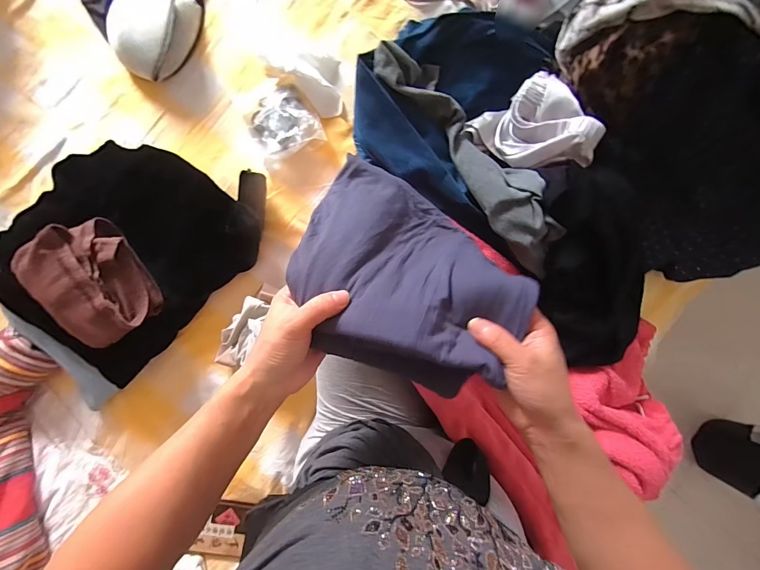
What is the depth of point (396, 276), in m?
0.328
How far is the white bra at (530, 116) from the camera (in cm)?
51.6
